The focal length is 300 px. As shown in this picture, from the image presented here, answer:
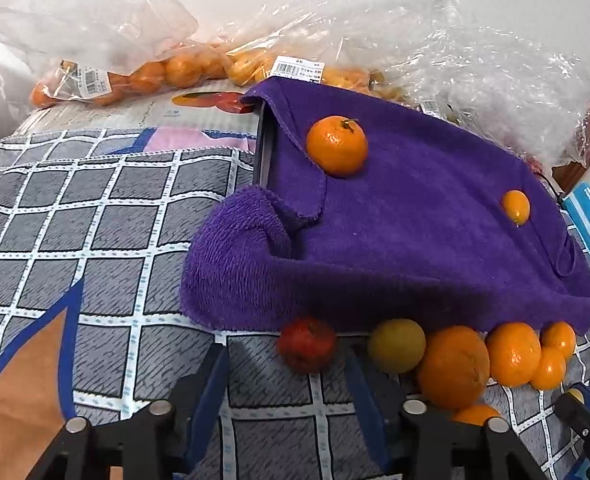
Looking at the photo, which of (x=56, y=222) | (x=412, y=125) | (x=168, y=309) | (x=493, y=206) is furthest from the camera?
(x=412, y=125)

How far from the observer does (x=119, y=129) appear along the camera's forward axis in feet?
0.68

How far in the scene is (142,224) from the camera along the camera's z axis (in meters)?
0.15

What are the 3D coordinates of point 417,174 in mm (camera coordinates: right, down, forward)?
(106, -59, 237)

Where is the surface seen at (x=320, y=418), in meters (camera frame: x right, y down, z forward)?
(0.011, 0.074, 0.107)

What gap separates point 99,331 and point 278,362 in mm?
84

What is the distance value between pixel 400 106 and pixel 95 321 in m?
0.29

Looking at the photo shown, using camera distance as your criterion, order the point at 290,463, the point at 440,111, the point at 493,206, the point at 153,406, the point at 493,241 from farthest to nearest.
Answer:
the point at 440,111 > the point at 493,206 > the point at 493,241 > the point at 290,463 > the point at 153,406

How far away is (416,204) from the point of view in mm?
207

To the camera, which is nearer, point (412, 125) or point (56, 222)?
point (56, 222)

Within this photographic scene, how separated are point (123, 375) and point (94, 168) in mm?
152

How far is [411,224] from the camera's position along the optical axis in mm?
192

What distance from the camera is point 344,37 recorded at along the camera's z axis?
0.27m

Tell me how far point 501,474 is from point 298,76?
12.95 inches

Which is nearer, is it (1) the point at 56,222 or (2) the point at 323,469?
(2) the point at 323,469

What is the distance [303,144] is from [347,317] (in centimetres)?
13.1

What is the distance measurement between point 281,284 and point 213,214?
40 mm

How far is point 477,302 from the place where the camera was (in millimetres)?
128

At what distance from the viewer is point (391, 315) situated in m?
0.13

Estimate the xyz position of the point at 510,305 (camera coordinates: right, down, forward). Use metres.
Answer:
(0.124, 0.033, 0.133)

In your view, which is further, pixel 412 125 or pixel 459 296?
pixel 412 125

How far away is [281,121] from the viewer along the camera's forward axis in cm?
19.8

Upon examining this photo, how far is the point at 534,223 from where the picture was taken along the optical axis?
250 mm
